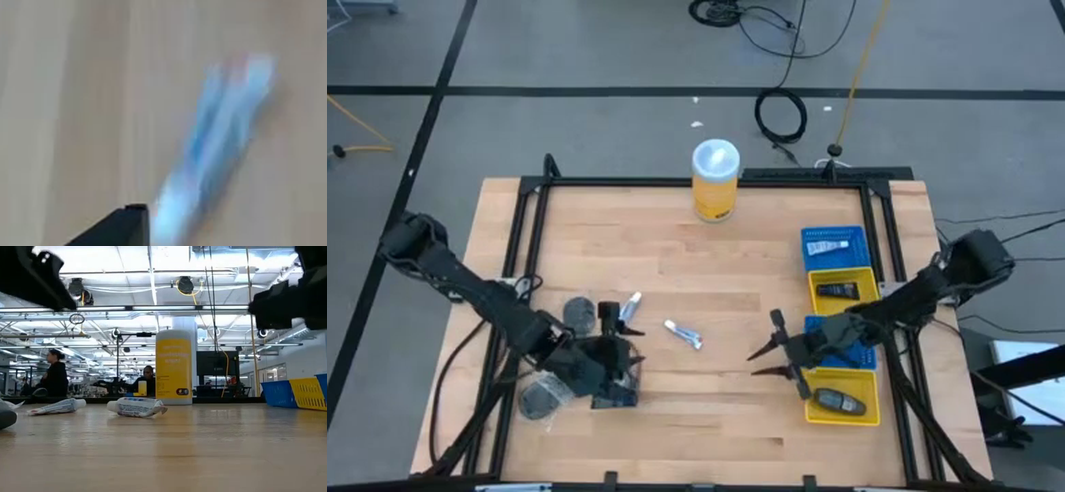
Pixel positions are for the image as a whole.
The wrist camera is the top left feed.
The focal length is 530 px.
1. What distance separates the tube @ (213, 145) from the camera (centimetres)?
Maybe 26.8 centimetres.
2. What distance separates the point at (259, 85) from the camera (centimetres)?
Maybe 27.4 centimetres.
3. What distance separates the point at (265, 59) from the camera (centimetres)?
Maybe 28.6 centimetres.
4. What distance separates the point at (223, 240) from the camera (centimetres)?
Maybe 25.1 centimetres.
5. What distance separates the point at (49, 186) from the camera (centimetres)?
Maybe 31.4 centimetres.
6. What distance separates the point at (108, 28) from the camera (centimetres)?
Maybe 35.2 centimetres.
